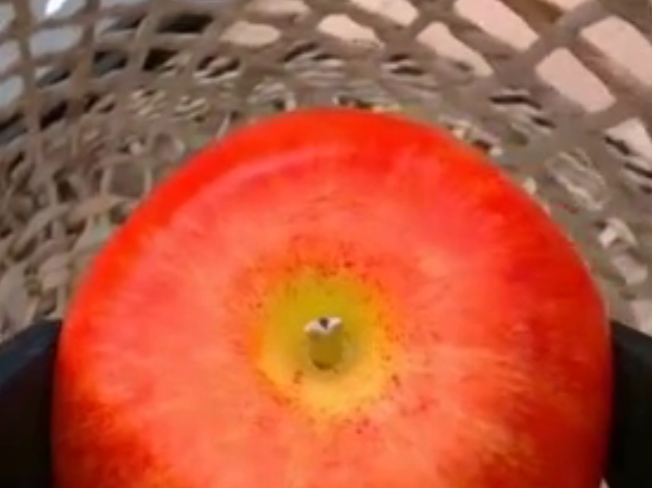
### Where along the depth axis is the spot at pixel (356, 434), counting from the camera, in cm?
8.3

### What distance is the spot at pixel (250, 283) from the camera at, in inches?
3.5

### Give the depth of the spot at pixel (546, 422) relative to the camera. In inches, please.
3.4

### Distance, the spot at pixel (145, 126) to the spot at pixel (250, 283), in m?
0.242

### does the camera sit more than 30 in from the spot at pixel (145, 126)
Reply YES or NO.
NO.

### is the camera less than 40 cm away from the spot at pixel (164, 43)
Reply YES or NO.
YES.

